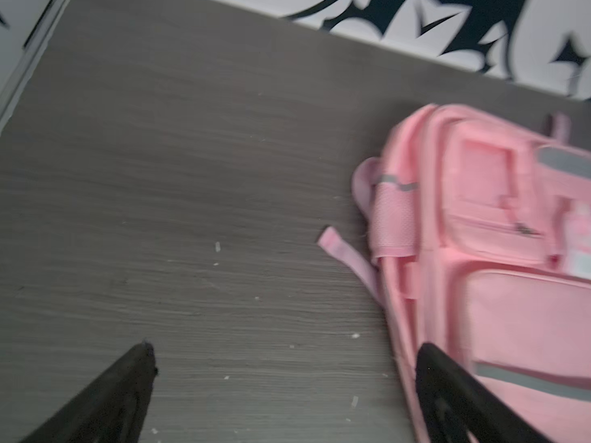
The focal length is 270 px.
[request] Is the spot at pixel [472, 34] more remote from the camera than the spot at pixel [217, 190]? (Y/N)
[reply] Y
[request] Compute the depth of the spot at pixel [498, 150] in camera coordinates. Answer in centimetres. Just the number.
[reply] 35.4
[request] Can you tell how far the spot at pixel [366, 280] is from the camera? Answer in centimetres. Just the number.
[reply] 33.2
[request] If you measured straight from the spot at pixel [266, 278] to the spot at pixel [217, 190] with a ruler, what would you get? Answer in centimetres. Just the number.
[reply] 11.3
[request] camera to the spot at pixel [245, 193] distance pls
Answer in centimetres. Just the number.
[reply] 32.7
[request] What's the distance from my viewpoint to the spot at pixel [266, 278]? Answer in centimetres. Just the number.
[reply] 30.3
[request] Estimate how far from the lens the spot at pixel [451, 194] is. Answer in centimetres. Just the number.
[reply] 29.7
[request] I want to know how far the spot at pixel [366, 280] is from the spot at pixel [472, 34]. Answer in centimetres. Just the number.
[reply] 48.9
